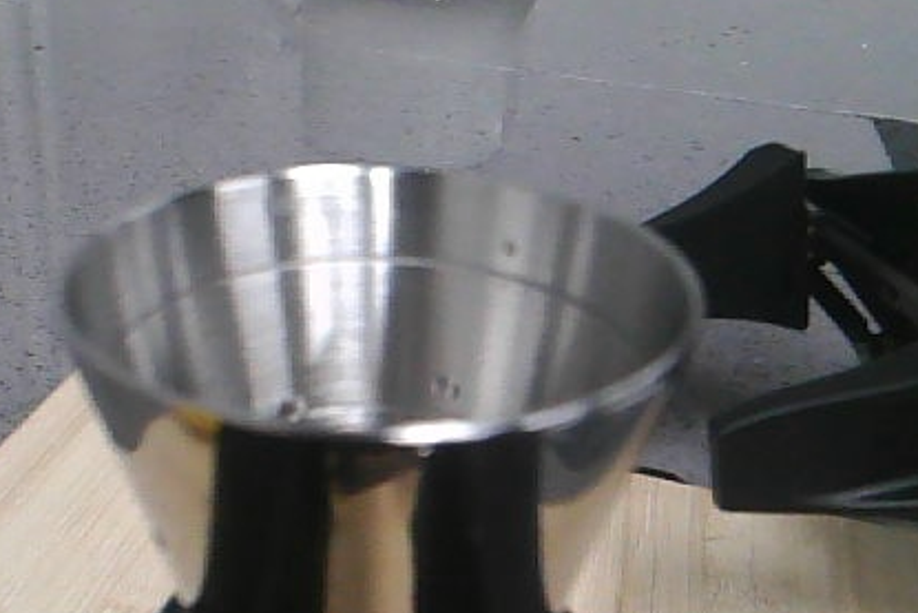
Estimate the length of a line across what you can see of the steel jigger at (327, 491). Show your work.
Real size ~ 3.9 cm
Edges: (87, 380), (567, 602)
Apparent size = sqrt((567 - 87)**2 + (602 - 380)**2) = 529 px
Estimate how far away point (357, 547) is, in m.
0.067
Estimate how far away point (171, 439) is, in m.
0.067
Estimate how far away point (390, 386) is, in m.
0.107
